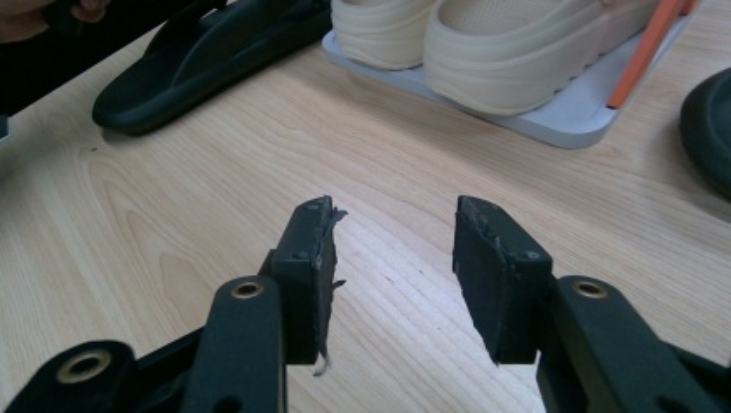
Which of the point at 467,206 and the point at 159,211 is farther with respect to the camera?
the point at 159,211

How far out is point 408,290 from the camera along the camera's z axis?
197 mm

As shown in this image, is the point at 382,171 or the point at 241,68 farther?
the point at 241,68

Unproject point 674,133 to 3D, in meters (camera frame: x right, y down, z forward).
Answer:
(0.179, -0.042, 0.218)

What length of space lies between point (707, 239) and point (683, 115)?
0.224 feet

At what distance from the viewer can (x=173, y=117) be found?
33.2 cm

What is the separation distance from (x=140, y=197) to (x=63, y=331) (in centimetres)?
10.1

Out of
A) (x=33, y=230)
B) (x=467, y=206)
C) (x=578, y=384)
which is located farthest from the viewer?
(x=33, y=230)

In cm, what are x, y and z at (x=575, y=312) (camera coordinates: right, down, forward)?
(3.6, 1.8, 6.4)

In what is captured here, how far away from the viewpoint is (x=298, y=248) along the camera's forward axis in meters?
0.079

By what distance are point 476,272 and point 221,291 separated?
0.189ft

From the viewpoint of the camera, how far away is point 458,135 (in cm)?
25.3

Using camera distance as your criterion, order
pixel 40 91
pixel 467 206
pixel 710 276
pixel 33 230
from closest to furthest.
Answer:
pixel 467 206 < pixel 710 276 < pixel 33 230 < pixel 40 91

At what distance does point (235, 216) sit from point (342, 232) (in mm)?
78

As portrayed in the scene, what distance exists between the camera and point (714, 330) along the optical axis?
0.158 m

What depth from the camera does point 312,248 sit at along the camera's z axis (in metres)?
0.080

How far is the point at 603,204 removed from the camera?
20.2 cm

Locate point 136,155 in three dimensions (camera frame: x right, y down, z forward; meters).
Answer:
(-0.193, -0.043, 0.316)

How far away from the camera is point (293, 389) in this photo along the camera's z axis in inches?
7.09

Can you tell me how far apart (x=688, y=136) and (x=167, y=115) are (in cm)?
36.5

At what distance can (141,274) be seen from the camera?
241 millimetres

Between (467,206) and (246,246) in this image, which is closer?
(467,206)

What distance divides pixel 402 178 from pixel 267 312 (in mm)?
184
